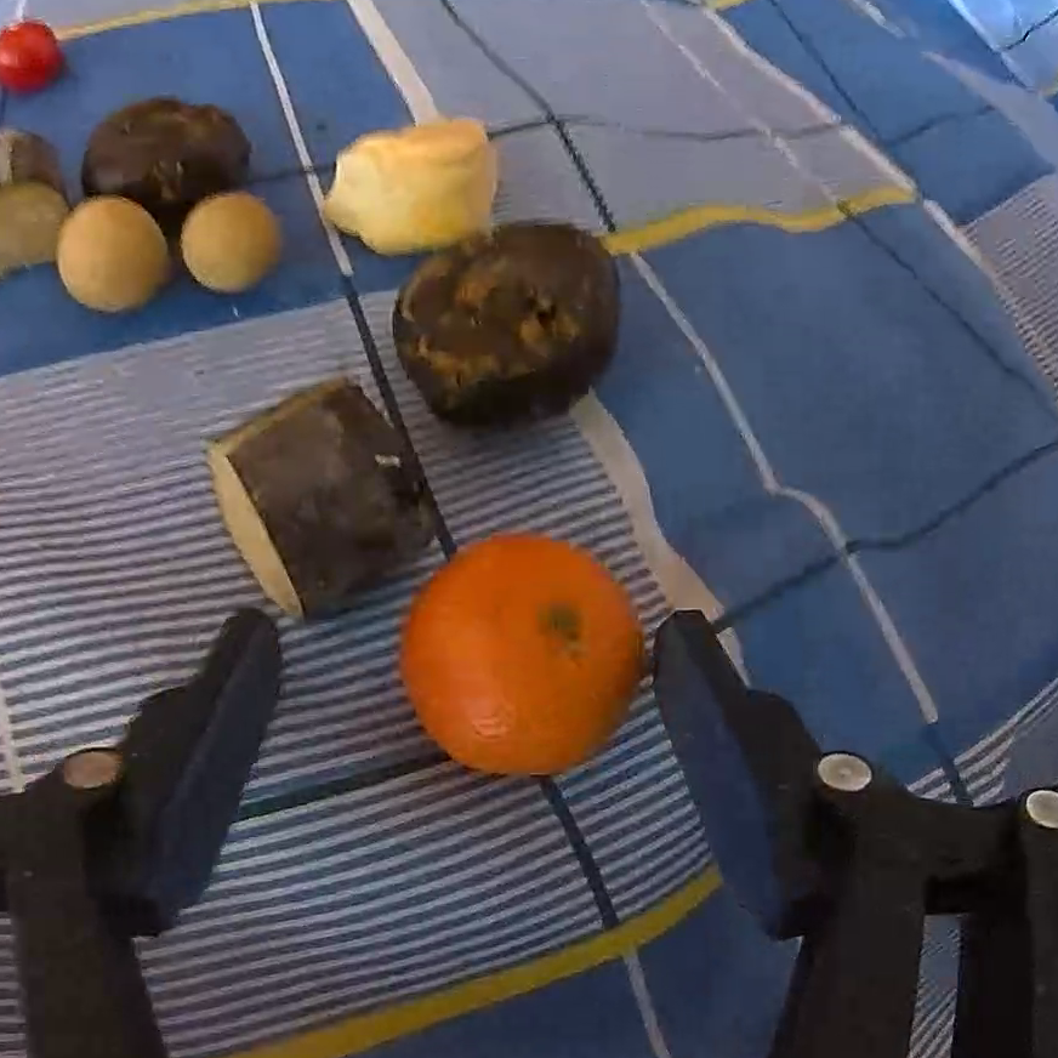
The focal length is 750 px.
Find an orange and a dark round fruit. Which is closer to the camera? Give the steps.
Orange: pixel (522, 654), depth: about 10.2 cm
Dark round fruit: pixel (506, 323), depth: about 14.3 cm
Compare the depths: 10.2 < 14.3
Closer: orange
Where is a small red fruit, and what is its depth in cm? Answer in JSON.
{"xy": [24, 56], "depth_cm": 19.1}
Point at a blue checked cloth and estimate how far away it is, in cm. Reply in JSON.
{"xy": [837, 369], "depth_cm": 18.3}
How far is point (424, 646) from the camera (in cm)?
10.7
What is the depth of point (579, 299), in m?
0.144
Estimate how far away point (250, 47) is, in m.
0.226
